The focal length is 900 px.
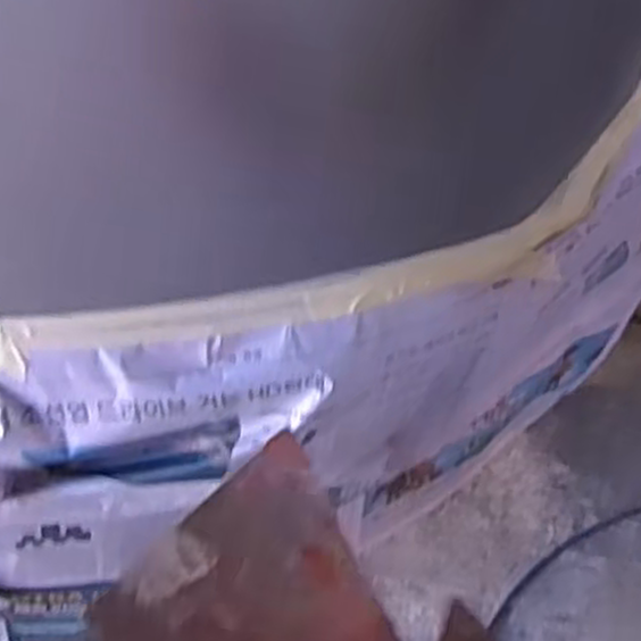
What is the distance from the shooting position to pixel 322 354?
48.5 centimetres

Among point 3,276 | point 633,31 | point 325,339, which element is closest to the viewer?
point 3,276

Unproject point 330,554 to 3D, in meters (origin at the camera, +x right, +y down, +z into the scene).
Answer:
(0.004, 0.094, 0.353)

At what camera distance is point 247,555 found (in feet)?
1.098

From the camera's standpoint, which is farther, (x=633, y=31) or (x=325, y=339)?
(x=633, y=31)

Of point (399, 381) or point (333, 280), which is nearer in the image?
point (333, 280)

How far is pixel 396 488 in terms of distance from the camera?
3.043ft

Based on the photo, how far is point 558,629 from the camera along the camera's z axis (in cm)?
94.5

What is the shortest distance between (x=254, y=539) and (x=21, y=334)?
193 mm

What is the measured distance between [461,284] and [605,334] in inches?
22.66

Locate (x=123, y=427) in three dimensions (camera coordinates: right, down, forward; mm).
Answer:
(-103, 59, 491)

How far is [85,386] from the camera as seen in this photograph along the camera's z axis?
0.481 meters

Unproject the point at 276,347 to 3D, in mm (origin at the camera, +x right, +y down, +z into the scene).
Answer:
(-22, 15, 478)

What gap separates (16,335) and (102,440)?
0.229 feet

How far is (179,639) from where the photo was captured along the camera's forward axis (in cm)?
32.4

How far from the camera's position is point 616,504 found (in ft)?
3.384

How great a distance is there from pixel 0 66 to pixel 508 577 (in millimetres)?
790

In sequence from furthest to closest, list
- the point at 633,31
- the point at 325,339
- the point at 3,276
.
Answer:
the point at 633,31, the point at 325,339, the point at 3,276

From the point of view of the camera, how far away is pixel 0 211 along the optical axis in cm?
41.3

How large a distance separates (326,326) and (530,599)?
61.7 centimetres

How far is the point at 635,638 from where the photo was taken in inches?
35.28

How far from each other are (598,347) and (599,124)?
45.3 cm
